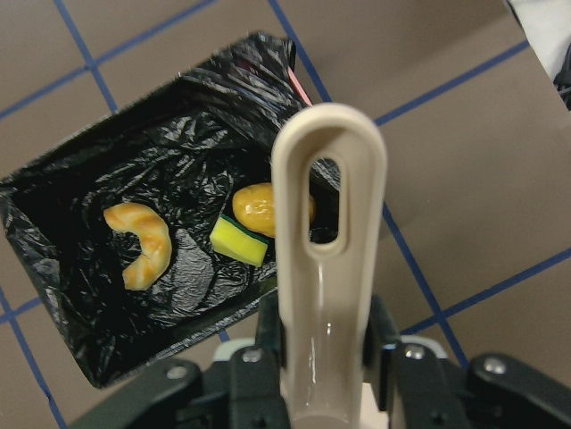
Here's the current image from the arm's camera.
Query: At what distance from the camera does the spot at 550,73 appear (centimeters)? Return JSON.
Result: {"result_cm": 49}
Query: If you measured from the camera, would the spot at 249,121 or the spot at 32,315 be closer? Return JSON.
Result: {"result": "spot at 249,121"}
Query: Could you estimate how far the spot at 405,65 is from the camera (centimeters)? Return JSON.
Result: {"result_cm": 50}
